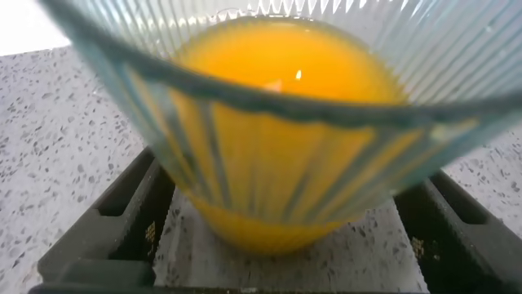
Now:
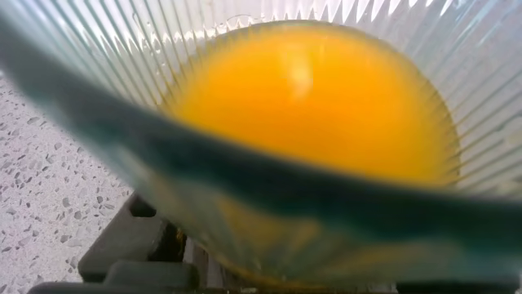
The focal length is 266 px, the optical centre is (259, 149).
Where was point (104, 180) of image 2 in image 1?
[115, 150]
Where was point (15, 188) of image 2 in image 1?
[35, 155]
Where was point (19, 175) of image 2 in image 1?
[37, 144]
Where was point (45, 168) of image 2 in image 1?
[60, 138]
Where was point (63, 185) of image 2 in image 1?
[77, 154]
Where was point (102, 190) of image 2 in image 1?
[113, 158]
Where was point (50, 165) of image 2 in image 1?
[64, 136]
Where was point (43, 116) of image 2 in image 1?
[56, 92]
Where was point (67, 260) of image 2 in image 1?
hidden
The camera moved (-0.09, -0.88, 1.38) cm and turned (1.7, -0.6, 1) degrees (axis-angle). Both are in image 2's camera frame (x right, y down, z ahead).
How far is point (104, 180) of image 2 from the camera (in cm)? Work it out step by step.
Match in image 1: (115, 150)
Lens distortion: small
Without the rotation = (115, 150) rotated by (-1.7, 0.6, -1) degrees = (119, 160)
Shift in y = 160 - 180 = -20 px
Pixels from centre = 160 - 149 = 11 px
Depth = (focal length × move down - pixels from centre × move ahead) / shift = (266 × (-0.88) - 11 × 1.38) / (-20) = (-234.08 - 15.18) / (-20) = -249.26 / (-20) = 12.5 cm
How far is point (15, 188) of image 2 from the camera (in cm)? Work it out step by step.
Match in image 1: (35, 155)
Lens distortion: small
Without the rotation = (35, 155) rotated by (-1.7, 0.6, -1) degrees = (40, 167)
Shift in x = 40 - 15 = 25 px
Pixels from centre = 40 - 259 = -219 px
Depth = (focal length × move right - pixels from centre × move ahead) / shift = (266 × (-0.09) - (-219) × 1.38) / 25 = (-23.94 - (-302.22)) / 25 = 278.28 / 25 = 11.1 cm
